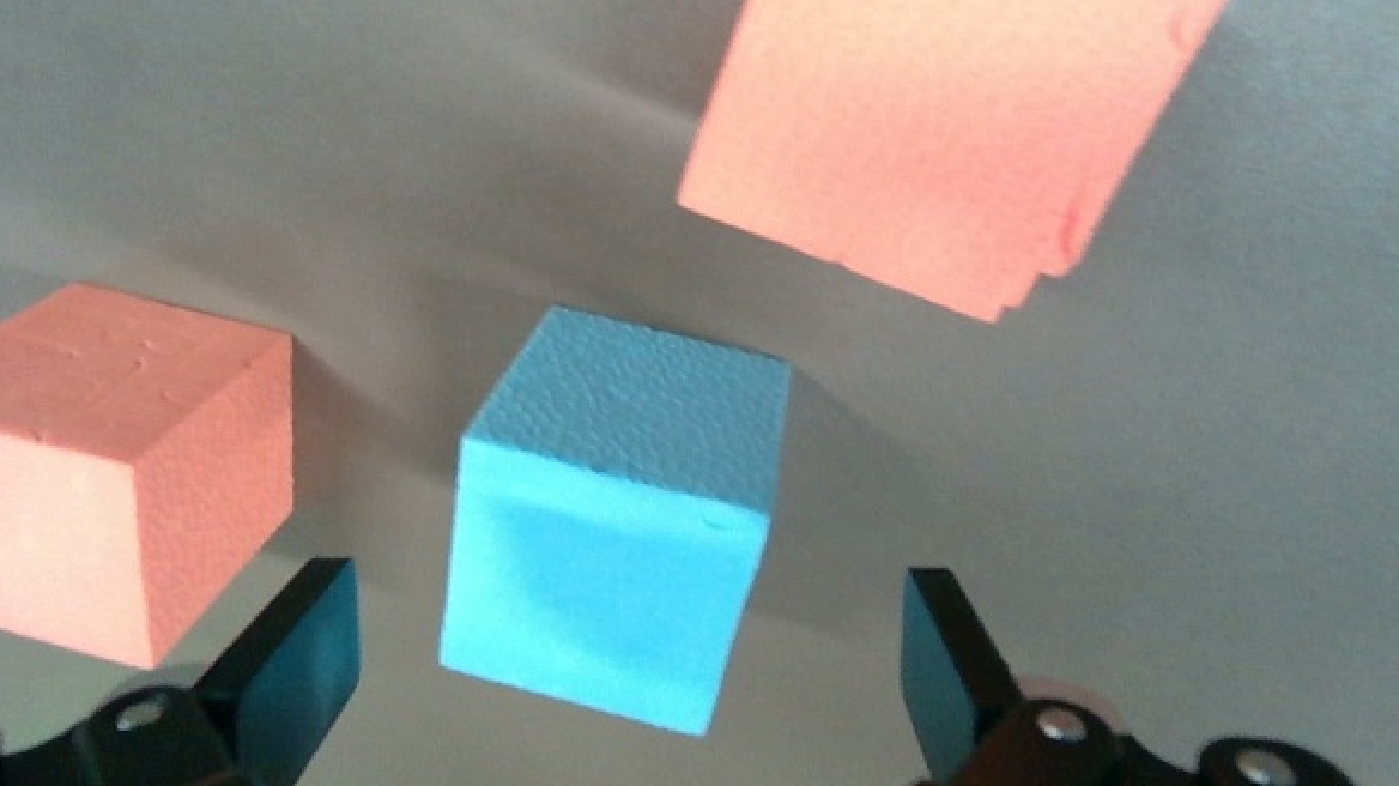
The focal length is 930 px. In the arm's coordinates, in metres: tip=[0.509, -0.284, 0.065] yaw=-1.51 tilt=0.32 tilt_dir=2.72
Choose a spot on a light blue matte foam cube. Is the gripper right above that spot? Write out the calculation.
Light blue matte foam cube: pixel (621, 451)
Where the gripper would land: (647, 563)
Error right in the image ≈ -0.006 m
Error up in the image ≈ 0.019 m
Image right, in the arm's axes = (cos(yaw), sin(yaw)) = (cos(-1.51), sin(-1.51)) = (0.061, -0.998)
Image up, in the arm's axes = (-sin(yaw), cos(yaw)) = (0.998, 0.061)
Move = error right × image right + error up × image up = -0.006 × (0.061, -0.998) + 0.019 × (0.998, 0.061) = (0.019, 0.007) m
Target = tip + move = (0.509, -0.284) + (0.019, 0.007) = (0.528, -0.277) m
Distance to move = √(0.019² + 0.007²) = 0.02025 m
Lined up (within 0.02 m)? 0.02025 ≥ 0.02, so no
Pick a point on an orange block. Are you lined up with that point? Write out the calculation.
Orange block: pixel (104, 444)
Where the gripper would land: (647, 563)
Error right in the image ≈ -0.117 m
Error up in the image ≈ 0.014 m
Image right, in the arm's axes = (cos(yaw), sin(yaw)) = (cos(-1.51), sin(-1.51)) = (0.061, -0.998)
Image up, in the arm's axes = (-sin(yaw), cos(yaw)) = (0.998, 0.061)
Move = error right × image right + error up × image up = -0.117 × (0.061, -0.998) + 0.014 × (0.998, 0.061) = (0.007, 0.118) m
Target = tip + move = (0.509, -0.284) + (0.007, 0.118) = (0.516, -0.166) m
Distance to move = √(0.007² + 0.118²) = 0.118 m
Lined up (within 0.02 m)? 0.118 ≥ 0.02, so no
